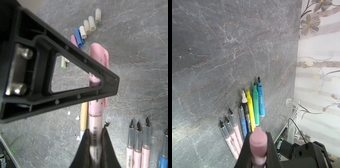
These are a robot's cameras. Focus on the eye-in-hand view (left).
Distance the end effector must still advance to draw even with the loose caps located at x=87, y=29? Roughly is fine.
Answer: Roughly 22cm.
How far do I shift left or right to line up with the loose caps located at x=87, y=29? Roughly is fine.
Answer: Left 2cm.
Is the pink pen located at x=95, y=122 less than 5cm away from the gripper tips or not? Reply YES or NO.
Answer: YES.
